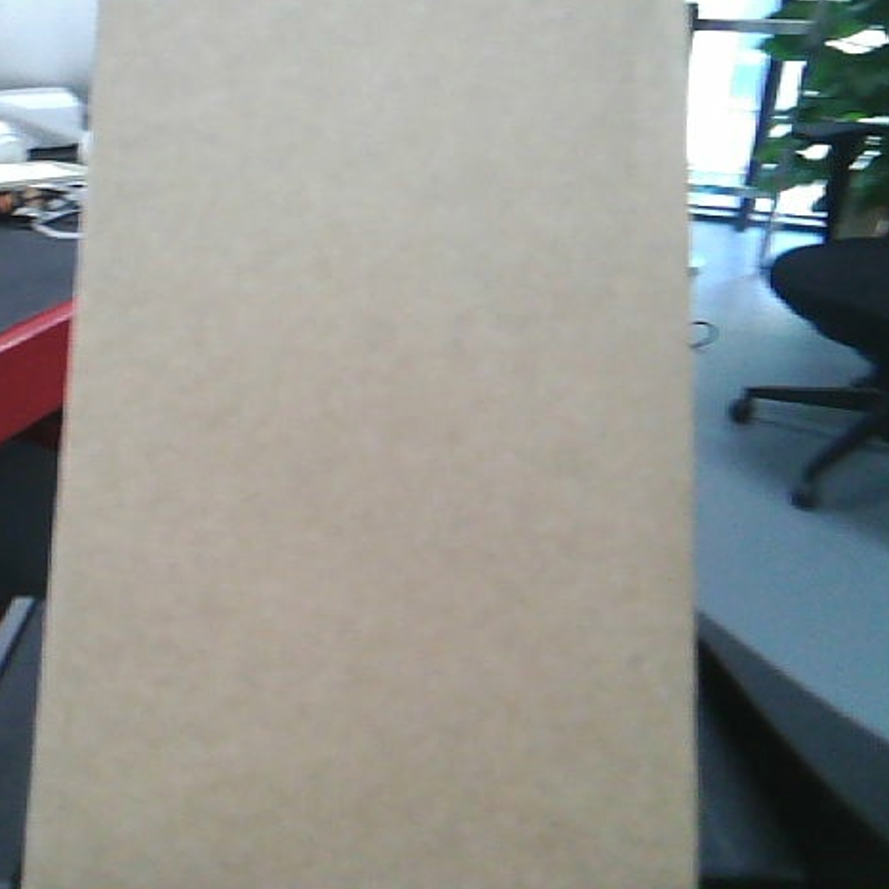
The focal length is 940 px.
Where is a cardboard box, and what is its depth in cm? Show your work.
Pixel: (371, 413)
Opposite edges: (63, 431), (691, 431)
Size in the image = 691 - 63 = 628 px
Real size ≈ 5.1 cm
Depth = focal length × real size / size in the image = 940 × 5.1 / 628 = 7.6 cm
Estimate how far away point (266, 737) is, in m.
0.073
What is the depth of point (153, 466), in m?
0.076
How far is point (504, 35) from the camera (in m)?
0.079
